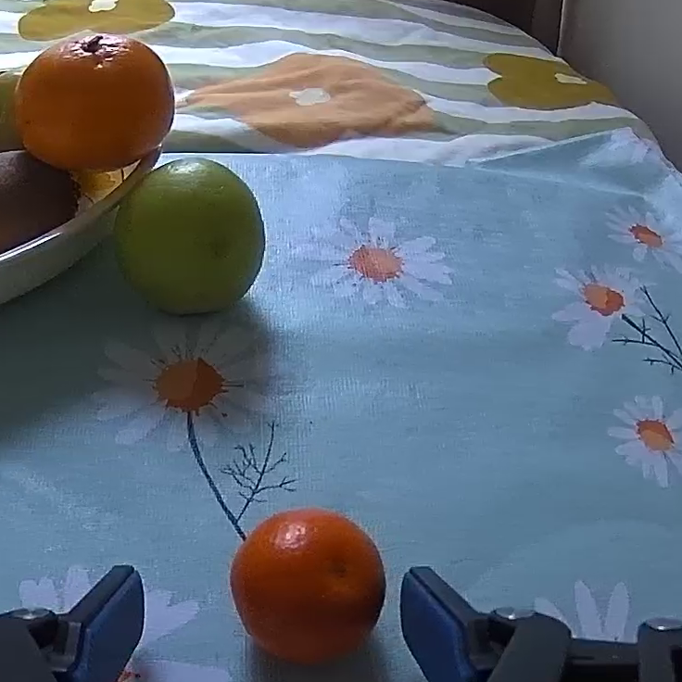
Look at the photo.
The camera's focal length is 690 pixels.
Hooking the green apple at column 188, row 233 and towing it leftward across the picture would take it which way, toward the centre or away from the centre? away from the centre
If a lamp at the camera lit two equally pale objects, which would get less light, the tangerine at column 306, row 573 or the green apple at column 188, row 233? the green apple
To slide the tangerine at column 306, row 573 away from the green apple at column 188, row 233, which way do I push it, right or left, from the camera's view? right
Consider two claims. First: the tangerine at column 306, row 573 is farther from the lens than the green apple at column 188, row 233. Second: the green apple at column 188, row 233 is farther from the lens than the tangerine at column 306, row 573. Which one is wrong, the second claim or the first claim? the first claim
